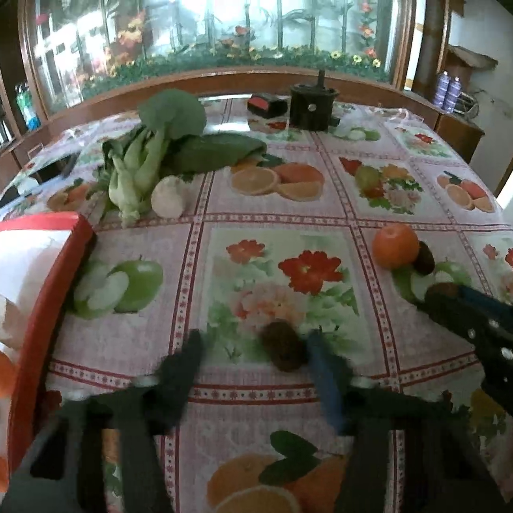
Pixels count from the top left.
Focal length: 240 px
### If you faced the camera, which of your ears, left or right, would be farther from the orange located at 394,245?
right

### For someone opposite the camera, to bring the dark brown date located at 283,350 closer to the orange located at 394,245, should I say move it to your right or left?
left

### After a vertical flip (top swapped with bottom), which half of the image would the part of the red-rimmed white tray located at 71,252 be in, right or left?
left

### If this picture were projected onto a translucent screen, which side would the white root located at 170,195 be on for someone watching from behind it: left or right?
right

